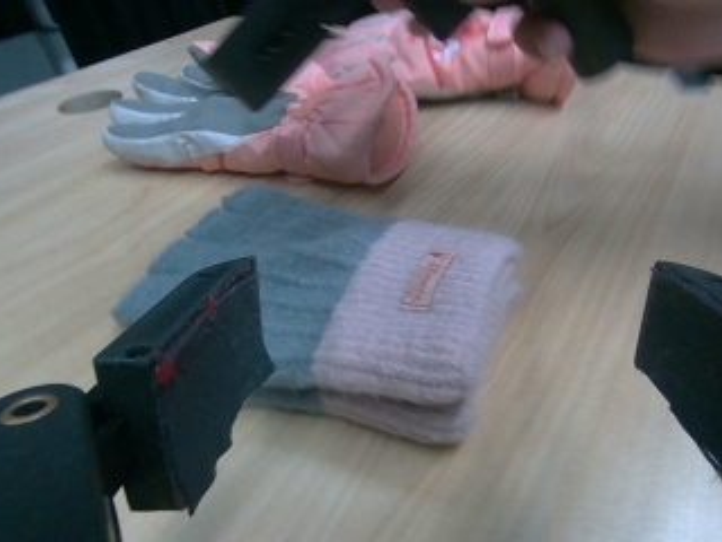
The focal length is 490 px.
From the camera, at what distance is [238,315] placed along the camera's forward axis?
9.2 centimetres

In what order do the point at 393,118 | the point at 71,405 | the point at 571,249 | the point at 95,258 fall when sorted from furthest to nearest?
the point at 393,118, the point at 95,258, the point at 571,249, the point at 71,405

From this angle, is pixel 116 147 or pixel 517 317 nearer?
pixel 517 317

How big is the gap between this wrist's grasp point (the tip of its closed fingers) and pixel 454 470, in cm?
7.0

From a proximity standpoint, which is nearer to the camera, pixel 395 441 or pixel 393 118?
pixel 395 441

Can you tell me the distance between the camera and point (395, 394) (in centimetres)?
15.1

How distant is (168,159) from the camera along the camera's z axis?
307 mm

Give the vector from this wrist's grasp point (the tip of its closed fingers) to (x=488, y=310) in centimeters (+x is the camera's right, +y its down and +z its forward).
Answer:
(2.3, 0.6, 4.9)

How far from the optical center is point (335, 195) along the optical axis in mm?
283

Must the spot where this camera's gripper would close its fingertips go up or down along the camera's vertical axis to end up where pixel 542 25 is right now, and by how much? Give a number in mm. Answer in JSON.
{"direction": "up", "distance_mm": 98}

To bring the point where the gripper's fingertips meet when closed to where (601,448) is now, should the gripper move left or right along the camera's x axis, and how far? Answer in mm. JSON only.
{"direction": "right", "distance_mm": 58}

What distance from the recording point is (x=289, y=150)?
27.6 cm

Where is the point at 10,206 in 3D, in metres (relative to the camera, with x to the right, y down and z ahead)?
(-0.207, -0.038, 0.308)

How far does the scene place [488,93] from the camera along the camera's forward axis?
0.36 meters

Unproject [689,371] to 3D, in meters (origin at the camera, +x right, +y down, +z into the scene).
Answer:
(0.058, 0.018, 0.081)

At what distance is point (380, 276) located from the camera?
17.4 centimetres

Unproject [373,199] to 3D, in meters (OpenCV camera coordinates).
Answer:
(0.007, -0.040, 0.275)

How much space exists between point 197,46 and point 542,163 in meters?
0.24

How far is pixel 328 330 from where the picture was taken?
166 mm

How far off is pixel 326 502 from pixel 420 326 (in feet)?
0.20

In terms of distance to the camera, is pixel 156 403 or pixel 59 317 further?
pixel 59 317

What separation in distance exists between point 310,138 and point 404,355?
15.9 centimetres

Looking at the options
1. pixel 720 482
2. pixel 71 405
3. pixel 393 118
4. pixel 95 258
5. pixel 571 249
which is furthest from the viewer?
pixel 393 118

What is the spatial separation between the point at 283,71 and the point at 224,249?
89 millimetres

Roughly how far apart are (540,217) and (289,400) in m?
0.16

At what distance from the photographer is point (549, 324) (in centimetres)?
19.3

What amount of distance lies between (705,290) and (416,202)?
0.20 m
